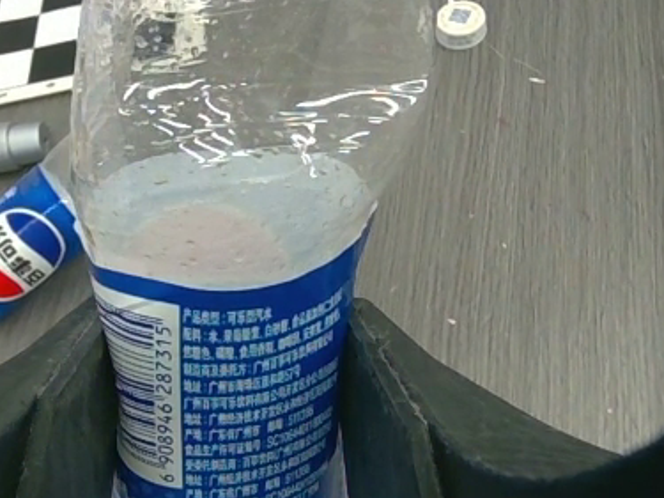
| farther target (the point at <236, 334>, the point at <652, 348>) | point at <652, 348> |
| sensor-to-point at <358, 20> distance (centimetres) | 10.2 |
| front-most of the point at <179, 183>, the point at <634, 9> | point at <179, 183> |
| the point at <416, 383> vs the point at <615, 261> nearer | point at <416, 383> |
